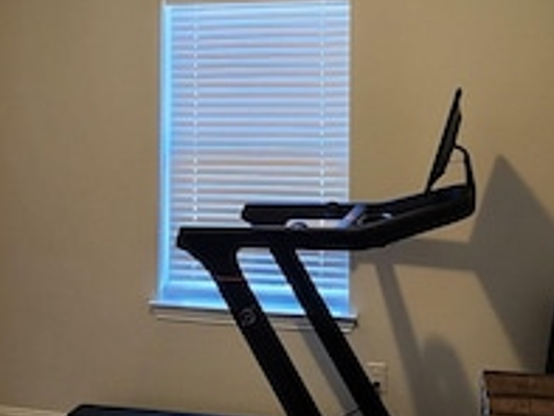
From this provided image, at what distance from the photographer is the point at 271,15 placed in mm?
2949

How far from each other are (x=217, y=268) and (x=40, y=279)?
137 cm

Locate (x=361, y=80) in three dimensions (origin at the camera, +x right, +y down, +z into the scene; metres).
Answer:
(0.35, -0.55, 2.85)

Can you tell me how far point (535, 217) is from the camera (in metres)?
2.76

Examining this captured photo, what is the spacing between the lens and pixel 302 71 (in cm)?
294

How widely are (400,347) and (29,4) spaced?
225 cm

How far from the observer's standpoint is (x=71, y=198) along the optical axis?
316cm

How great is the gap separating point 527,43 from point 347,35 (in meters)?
0.72

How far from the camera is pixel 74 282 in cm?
319

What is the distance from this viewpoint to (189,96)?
10.1 ft

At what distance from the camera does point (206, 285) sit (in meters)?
3.13

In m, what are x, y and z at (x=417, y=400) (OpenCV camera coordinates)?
(0.57, 0.76, 2.95)

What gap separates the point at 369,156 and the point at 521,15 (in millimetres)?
828

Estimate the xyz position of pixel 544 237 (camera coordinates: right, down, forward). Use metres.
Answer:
(1.05, 0.10, 2.76)

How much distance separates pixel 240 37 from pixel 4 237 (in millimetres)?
1448

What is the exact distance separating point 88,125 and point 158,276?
2.48ft

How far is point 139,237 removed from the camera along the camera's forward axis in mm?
3114

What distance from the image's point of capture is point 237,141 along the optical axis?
3.06m
